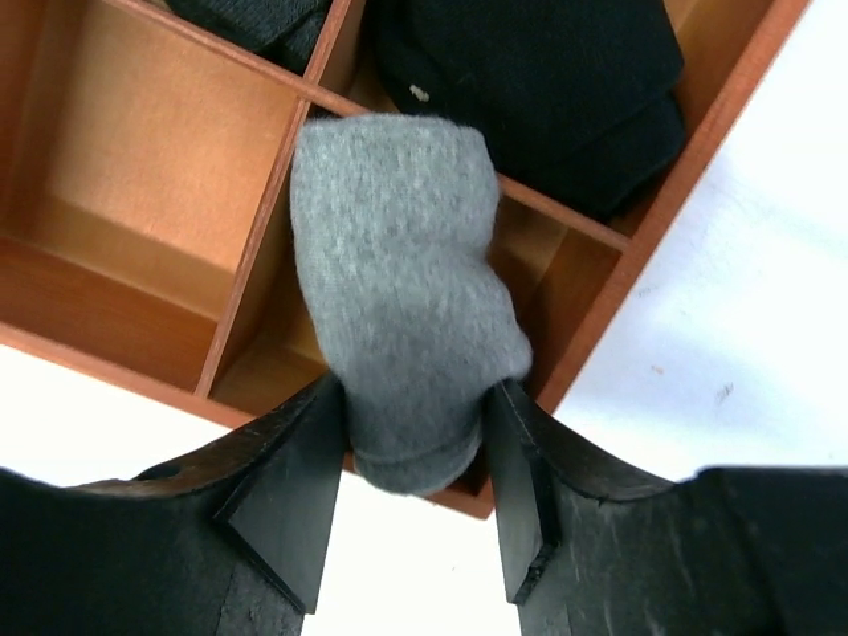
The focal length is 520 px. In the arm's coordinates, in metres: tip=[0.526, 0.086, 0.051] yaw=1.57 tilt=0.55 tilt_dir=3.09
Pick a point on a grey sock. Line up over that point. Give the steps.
Grey sock: at (395, 192)
Spot straight below the gripper: (416, 380)
Gap right in the image ~ -0.003 m
Gap up in the image ~ 0.055 m
Image right, in the arm's axes = (cos(yaw), sin(yaw)) = (cos(1.57), sin(1.57)) = (0.001, 1.000)
Image up, in the arm's axes = (-sin(yaw), cos(yaw)) = (-1.000, 0.001)
Move = gap right * image right + gap up * image up = -0.003 * (0.001, 1.000) + 0.055 * (-1.000, 0.001) = (-0.055, -0.003) m
Goal = tip + move = (0.526, 0.086) + (-0.055, -0.003) = (0.471, 0.083) m
Length of the move = sqrt((-0.055)**2 + (-0.003)**2) = 0.055 m
Lined up before the move (within 0.02 m)? 0.055 >= 0.02, so no
